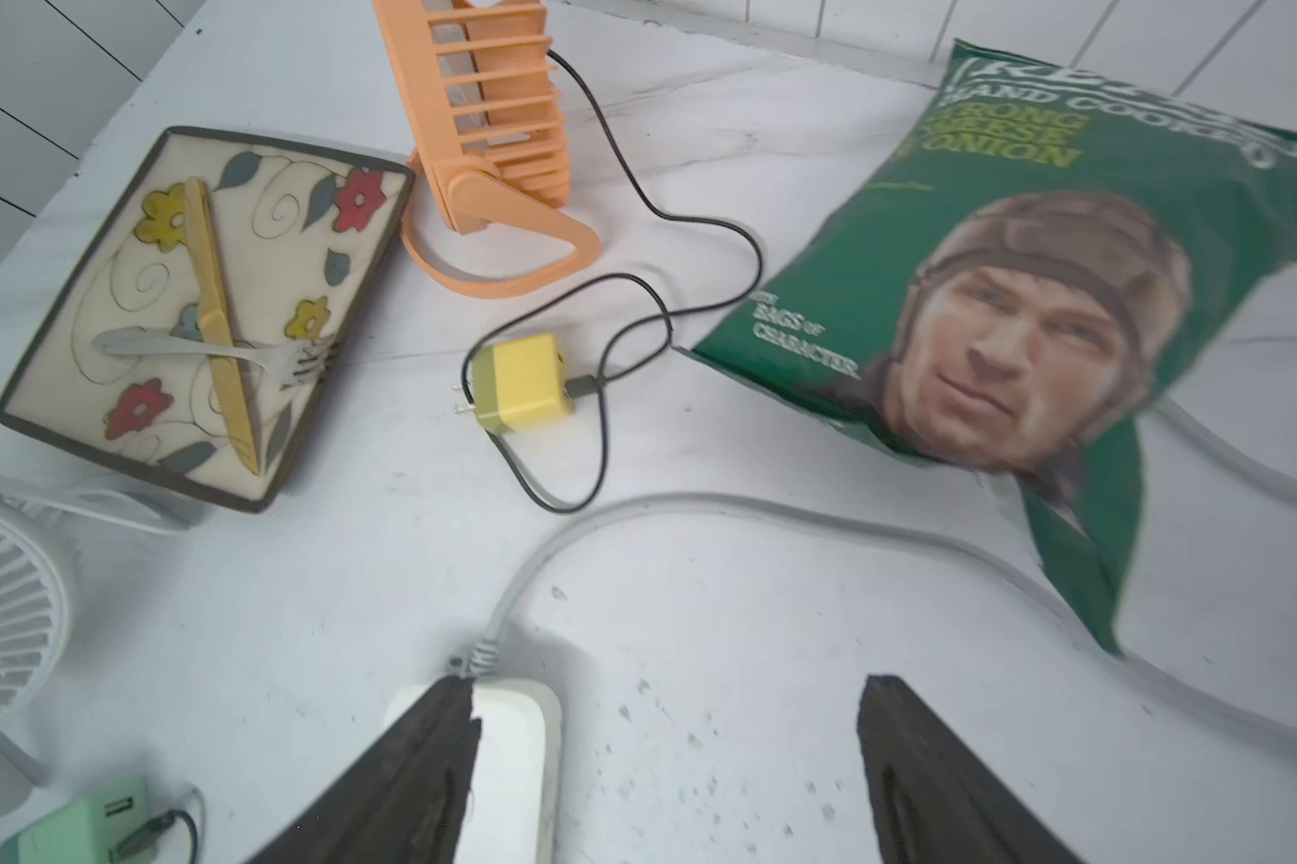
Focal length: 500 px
From the look of it, the yellow plug block is 25.6 cm from the camera.
For the yellow plug block, the width is 4.7 cm.
